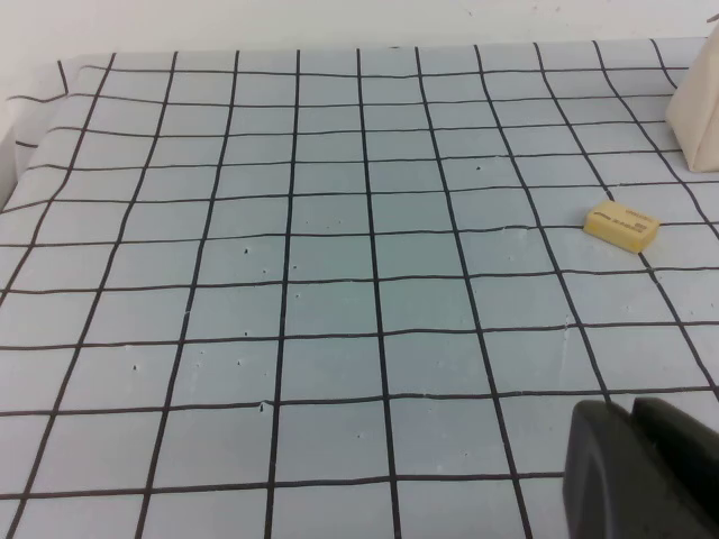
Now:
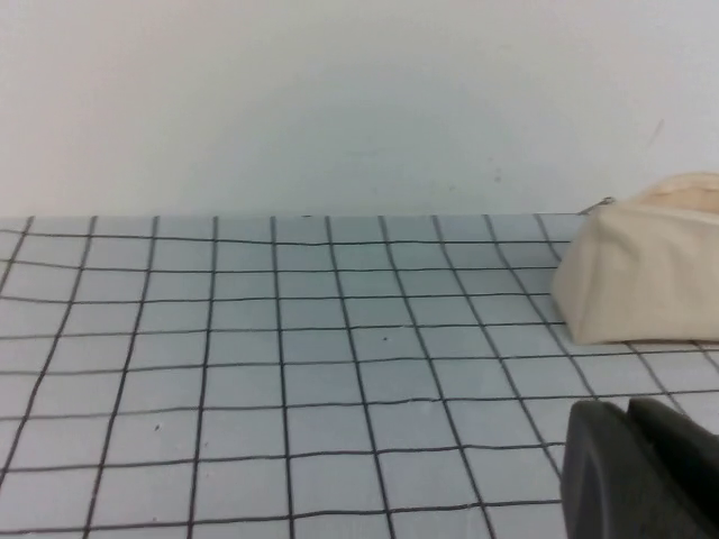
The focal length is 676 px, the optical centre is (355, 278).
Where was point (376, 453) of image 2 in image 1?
[468, 277]
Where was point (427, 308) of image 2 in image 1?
[525, 138]
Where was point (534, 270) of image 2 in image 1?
[647, 97]
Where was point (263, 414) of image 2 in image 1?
[351, 241]
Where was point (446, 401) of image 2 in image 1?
[543, 228]
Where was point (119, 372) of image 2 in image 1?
[206, 201]
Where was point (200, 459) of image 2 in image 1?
[289, 282]
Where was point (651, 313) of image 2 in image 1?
out of view
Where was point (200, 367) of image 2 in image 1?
[286, 197]
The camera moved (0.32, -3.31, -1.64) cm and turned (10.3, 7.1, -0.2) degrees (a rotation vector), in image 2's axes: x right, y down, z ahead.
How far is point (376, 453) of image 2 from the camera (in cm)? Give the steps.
Same point in image 1: (468, 277)
Lens distortion: small
Without the rotation = (468, 277) rotated by (-10.3, -7.1, 0.2) degrees = (384, 399)
Shift in y = 399 - 453 = -54 px
Pixels from centre = 399 - 278 = 121 px
Depth = (focal length * move down - pixels from centre * move ahead) / shift = (676 * (-3.31) - 121 * (-1.64)) / (-54) = (-2237.56 - (-198.44)) / (-54) = -2039.12 / (-54) = 37.8 cm
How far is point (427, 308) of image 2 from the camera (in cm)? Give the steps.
Same point in image 1: (525, 138)
Lens distortion: small
Without the rotation = (525, 138) rotated by (-10.3, -7.1, 0.2) degrees = (436, 264)
Shift in y = 264 - 308 = -44 px
Pixels from centre = 264 - 278 = -14 px
Depth = (focal length * move down - pixels from centre * move ahead) / shift = (676 * (-3.31) - (-14) * (-1.64)) / (-44) = (-2237.56 - 22.96) / (-44) = -2260.52 / (-44) = 51.4 cm
